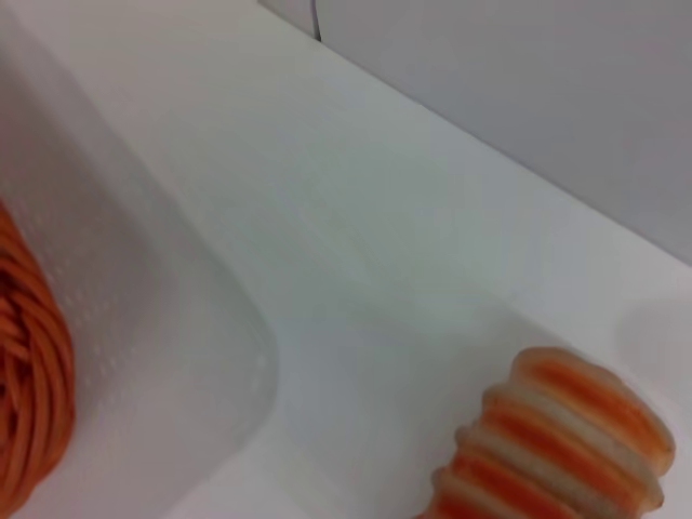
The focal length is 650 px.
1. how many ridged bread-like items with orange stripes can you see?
There is one ridged bread-like item.
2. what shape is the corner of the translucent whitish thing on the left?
rounded
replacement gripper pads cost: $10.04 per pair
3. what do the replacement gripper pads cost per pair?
They cost $10.04 per pair.
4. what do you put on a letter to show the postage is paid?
a stamp
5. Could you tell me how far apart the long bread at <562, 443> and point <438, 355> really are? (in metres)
About 0.065m.
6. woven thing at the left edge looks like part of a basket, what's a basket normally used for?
holding or carrying things
